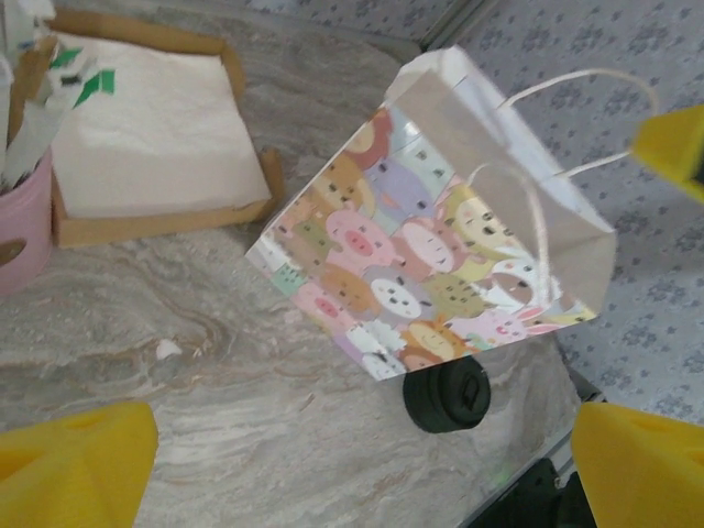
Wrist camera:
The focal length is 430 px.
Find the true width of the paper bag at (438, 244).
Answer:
19.9 centimeters
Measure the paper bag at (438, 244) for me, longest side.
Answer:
28.6 centimeters
